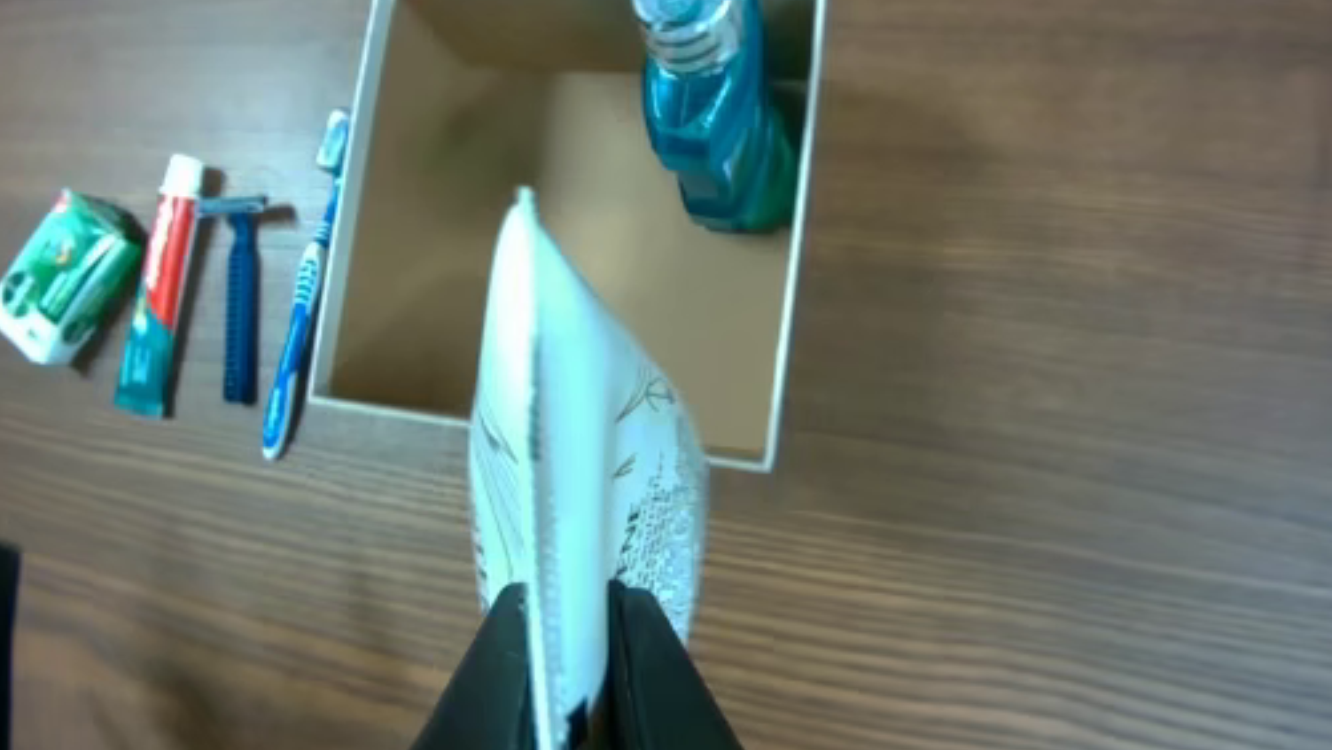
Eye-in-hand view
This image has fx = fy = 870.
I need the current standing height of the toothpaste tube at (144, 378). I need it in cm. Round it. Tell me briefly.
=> Its top is 2 cm up.
